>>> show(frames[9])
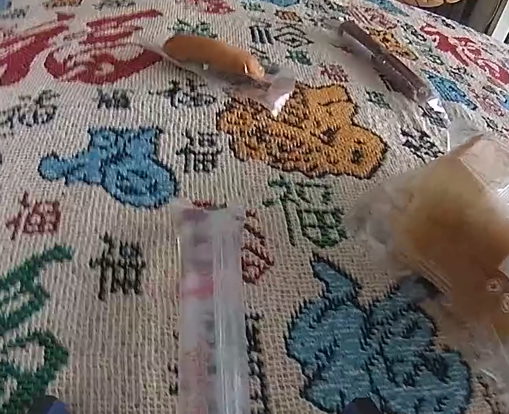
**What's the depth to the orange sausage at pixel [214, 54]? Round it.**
About 9 in.

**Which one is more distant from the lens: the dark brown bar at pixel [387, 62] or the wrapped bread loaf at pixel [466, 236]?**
The dark brown bar is more distant.

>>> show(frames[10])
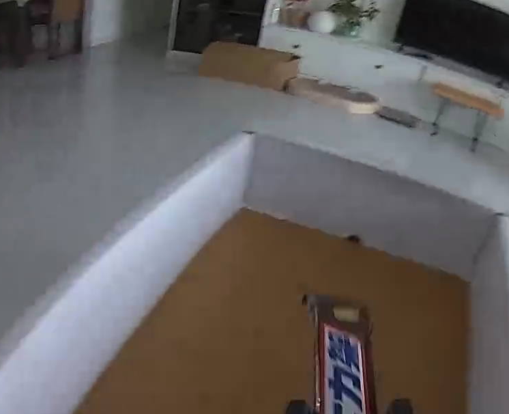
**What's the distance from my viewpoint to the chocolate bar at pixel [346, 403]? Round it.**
Approximately 4 in.

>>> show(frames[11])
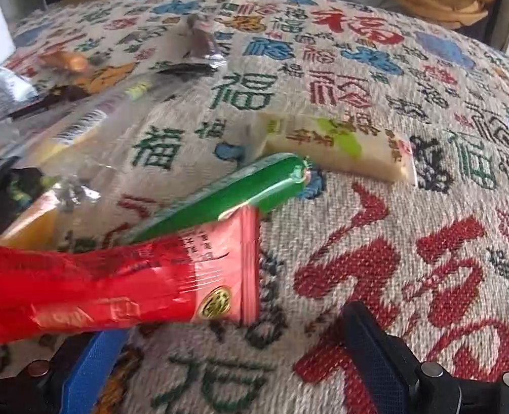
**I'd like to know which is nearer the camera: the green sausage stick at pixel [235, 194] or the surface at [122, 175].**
The green sausage stick at pixel [235, 194] is closest.

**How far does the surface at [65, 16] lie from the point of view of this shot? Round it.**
Looks like 15 in.

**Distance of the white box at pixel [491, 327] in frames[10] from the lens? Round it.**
Its depth is about 12 in.

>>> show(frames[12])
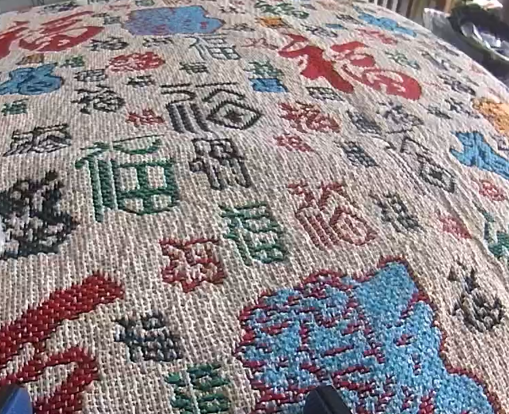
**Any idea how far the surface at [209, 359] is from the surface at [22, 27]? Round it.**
It's about 15 in.

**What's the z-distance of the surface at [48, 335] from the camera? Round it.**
5 in or so.

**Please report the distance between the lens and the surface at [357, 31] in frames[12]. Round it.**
Close to 16 in.

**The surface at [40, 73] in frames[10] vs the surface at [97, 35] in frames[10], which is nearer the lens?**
The surface at [40, 73] in frames[10] is closer.

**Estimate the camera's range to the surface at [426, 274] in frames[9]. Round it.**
5 in or so.

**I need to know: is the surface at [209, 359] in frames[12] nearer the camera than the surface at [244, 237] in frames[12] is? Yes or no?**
yes

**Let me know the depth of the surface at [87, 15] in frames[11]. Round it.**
Somewhere near 15 in.

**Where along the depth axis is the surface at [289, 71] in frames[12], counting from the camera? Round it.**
It's roughly 11 in from the lens.

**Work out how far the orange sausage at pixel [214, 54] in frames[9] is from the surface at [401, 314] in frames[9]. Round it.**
Approximately 6 in.

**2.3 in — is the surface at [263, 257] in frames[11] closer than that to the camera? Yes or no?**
no

